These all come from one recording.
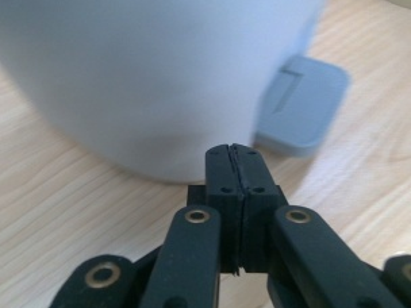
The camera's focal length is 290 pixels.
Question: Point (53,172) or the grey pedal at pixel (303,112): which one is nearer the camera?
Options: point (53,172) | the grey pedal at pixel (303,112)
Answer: the grey pedal at pixel (303,112)

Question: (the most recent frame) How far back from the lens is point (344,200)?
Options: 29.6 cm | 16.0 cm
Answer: 16.0 cm

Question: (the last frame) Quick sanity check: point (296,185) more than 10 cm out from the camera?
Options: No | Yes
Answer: Yes

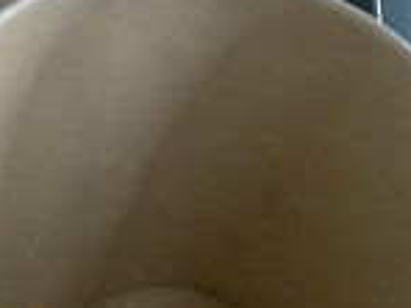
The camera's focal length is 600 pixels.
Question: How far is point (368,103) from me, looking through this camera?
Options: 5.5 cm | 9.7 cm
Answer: 9.7 cm

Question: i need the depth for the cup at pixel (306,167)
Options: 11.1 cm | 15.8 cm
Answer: 11.1 cm

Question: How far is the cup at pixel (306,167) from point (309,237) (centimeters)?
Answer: 1.4 cm.

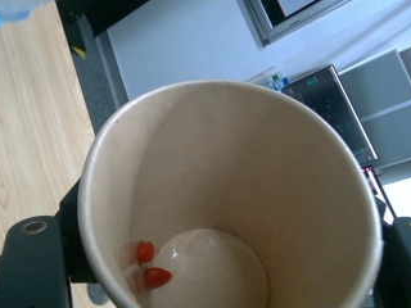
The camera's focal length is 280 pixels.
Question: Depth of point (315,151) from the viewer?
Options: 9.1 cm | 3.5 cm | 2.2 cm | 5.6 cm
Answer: 9.1 cm

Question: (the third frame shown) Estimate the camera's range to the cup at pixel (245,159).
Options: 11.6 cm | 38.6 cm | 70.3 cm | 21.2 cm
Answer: 11.6 cm

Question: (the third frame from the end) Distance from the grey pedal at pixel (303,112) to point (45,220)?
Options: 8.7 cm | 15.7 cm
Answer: 15.7 cm

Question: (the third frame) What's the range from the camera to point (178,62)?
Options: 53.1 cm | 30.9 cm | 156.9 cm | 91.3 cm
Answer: 156.9 cm

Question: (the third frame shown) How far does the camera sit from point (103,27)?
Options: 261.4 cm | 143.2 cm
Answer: 143.2 cm

